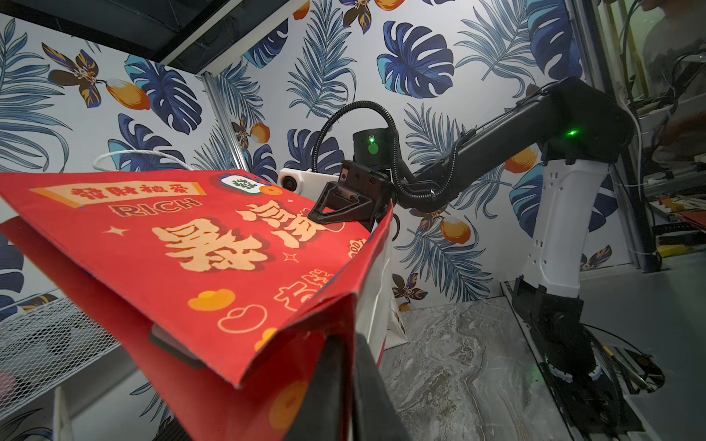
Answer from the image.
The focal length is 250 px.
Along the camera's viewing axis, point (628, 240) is 0.575 metres out.
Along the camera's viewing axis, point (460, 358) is 0.522 metres out.
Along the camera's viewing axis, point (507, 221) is 0.675 metres out.
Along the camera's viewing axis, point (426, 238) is 0.761 metres out.
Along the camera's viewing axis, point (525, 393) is 0.409 metres out.
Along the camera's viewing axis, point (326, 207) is 0.283 metres out.
